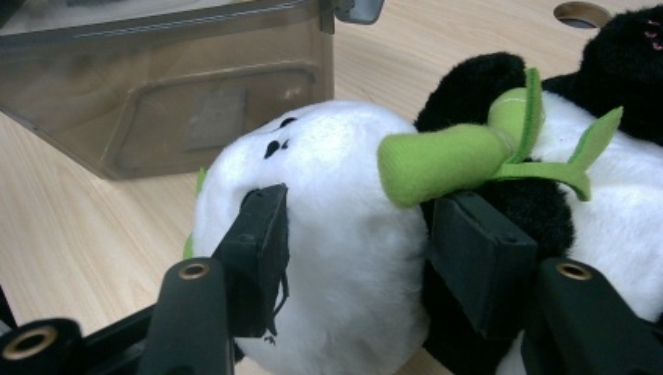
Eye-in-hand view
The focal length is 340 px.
> depth of the surface at (584,196)
approximately 9.0 centimeters
> depth of the surface at (97,192)
approximately 26.6 centimeters
> depth of the surface at (352,203)
approximately 9.5 centimeters
> depth of the surface at (579,163)
approximately 9.0 centimeters
> depth of the surface at (108,282)
approximately 22.3 centimeters
> depth of the surface at (252,105)
approximately 21.3 centimeters
> Now find how far the surface at (584,196) is from the surface at (97,192).
approximately 30.7 centimeters
